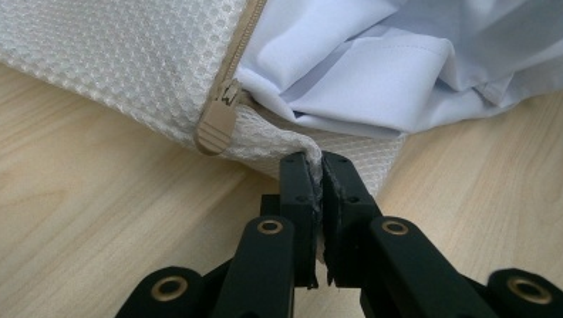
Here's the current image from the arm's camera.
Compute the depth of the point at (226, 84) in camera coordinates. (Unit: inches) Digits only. 3.3
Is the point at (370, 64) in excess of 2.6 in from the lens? Yes.
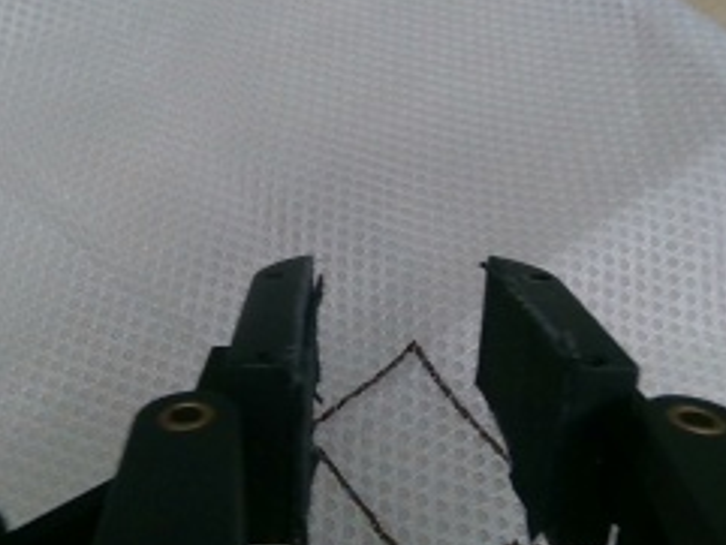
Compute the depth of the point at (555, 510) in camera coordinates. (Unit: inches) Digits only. 3.2
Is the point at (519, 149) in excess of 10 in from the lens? No.
